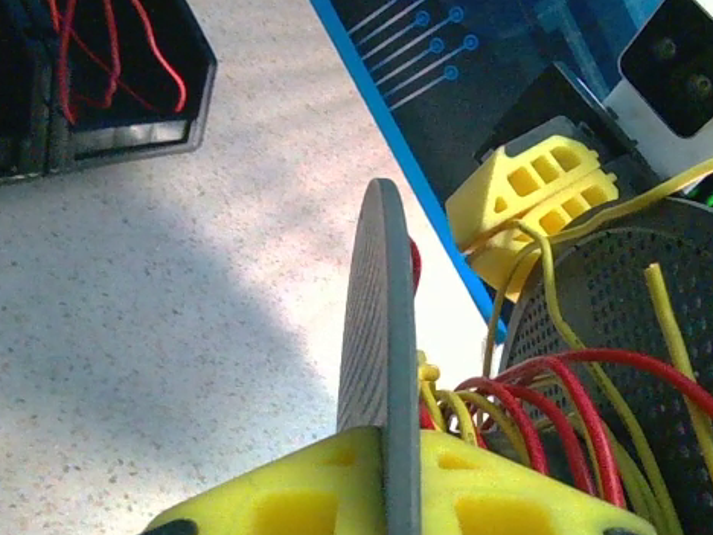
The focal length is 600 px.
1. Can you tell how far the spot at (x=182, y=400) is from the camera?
~0.386 m
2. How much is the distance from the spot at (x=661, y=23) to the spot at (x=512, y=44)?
~0.513 m
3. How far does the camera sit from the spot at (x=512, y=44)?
~0.672 m
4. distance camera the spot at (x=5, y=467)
~0.300 m
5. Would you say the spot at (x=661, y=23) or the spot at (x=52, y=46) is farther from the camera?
the spot at (x=52, y=46)
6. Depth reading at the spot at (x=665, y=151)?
~0.225 m
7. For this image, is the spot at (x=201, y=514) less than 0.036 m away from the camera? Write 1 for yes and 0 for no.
0
